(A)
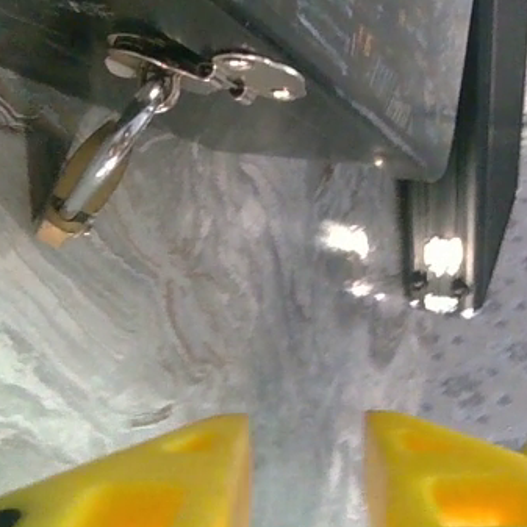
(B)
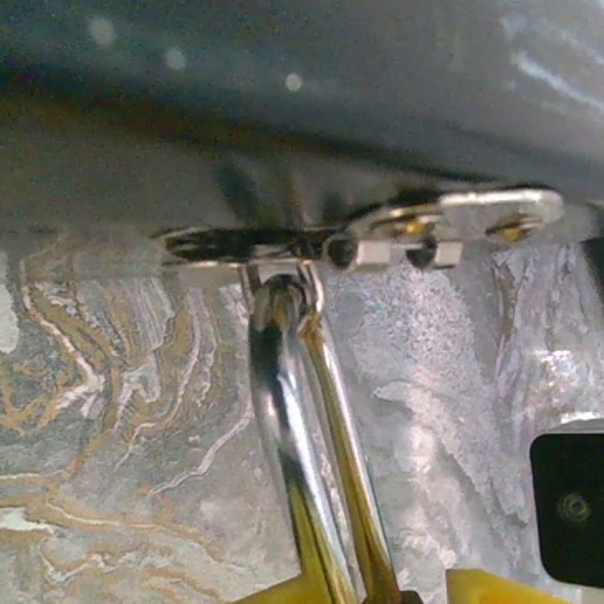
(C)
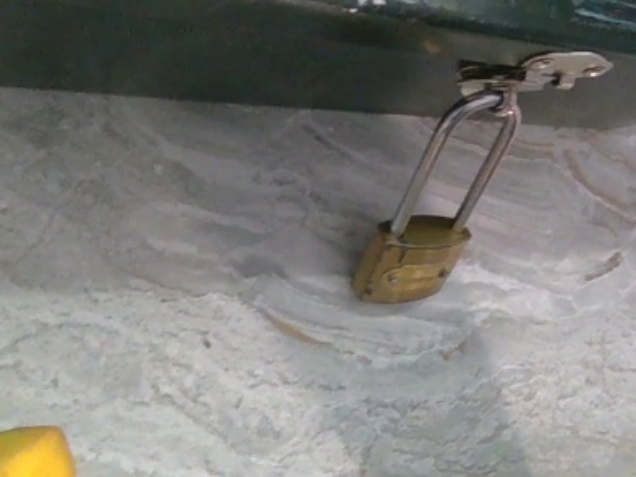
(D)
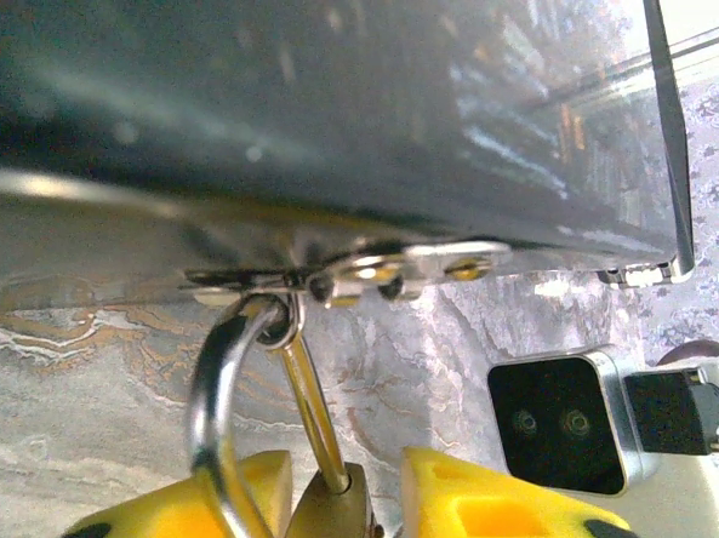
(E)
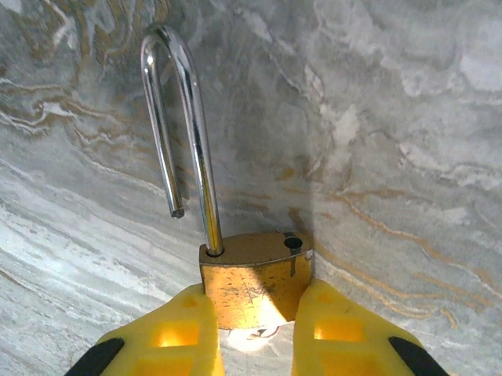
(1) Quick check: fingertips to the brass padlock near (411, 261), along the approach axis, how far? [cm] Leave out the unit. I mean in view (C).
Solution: 9.0
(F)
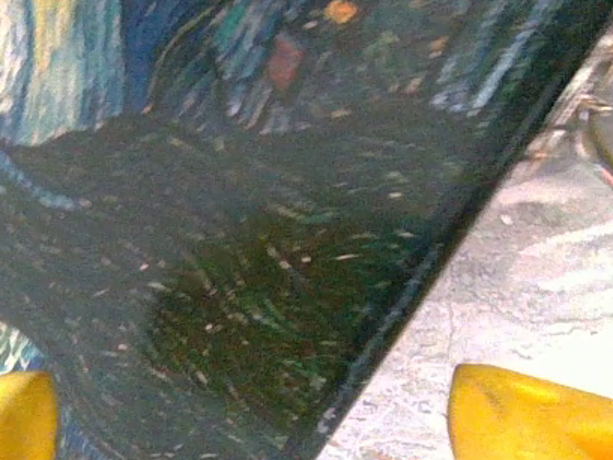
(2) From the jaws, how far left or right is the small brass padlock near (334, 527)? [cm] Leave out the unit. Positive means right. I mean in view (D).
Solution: -0.2
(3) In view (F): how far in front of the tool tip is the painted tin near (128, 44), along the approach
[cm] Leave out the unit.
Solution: 2.1
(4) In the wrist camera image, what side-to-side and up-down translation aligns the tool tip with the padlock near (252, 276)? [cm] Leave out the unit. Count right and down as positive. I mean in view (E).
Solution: [-0.1, -1.8]
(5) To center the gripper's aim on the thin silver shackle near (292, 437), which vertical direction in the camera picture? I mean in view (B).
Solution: up
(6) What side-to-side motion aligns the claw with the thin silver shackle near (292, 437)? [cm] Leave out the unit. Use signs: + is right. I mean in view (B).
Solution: -1.2
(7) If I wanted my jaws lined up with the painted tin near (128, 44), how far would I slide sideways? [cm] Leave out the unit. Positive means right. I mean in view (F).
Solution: -1.9
